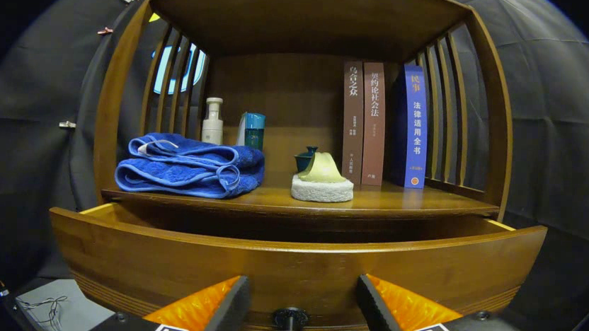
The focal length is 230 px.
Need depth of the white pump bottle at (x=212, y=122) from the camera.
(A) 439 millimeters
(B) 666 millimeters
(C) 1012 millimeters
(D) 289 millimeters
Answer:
(A) 439 millimeters
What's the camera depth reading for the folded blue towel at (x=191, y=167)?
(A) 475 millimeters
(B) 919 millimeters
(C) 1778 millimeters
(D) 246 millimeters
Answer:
(D) 246 millimeters
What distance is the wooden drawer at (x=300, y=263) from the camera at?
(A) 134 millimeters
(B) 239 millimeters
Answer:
(A) 134 millimeters
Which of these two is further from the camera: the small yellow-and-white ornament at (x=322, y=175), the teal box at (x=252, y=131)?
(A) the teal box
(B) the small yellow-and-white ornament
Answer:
(A) the teal box
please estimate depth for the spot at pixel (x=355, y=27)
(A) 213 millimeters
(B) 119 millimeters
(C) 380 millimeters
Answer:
(C) 380 millimeters
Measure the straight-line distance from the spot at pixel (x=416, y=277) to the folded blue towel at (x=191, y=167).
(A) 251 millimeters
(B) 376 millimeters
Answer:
(A) 251 millimeters
